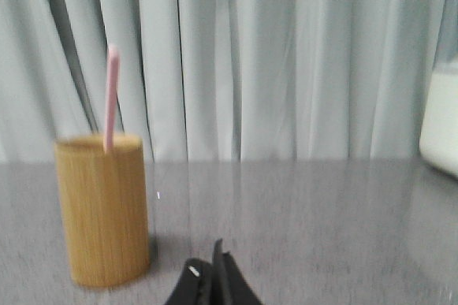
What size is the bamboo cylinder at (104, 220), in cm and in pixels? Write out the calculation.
Real size ≈ 15.1 cm
Edges: (97, 135), (111, 286)
Apparent size = √((111 - 97)² + (286 - 135)²) = 152 px
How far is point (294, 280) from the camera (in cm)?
37.0
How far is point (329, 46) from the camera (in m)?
0.69
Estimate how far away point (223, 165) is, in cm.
77.0
